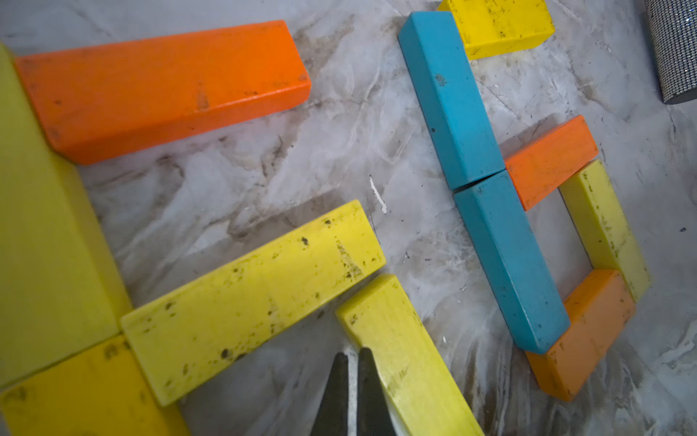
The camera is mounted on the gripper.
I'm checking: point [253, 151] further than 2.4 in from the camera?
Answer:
yes
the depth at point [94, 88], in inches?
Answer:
3.1
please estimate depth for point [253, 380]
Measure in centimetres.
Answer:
9.4
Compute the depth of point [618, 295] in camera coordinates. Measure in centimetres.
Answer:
15.2
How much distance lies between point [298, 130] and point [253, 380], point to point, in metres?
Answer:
0.100
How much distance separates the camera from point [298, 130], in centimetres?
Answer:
11.3
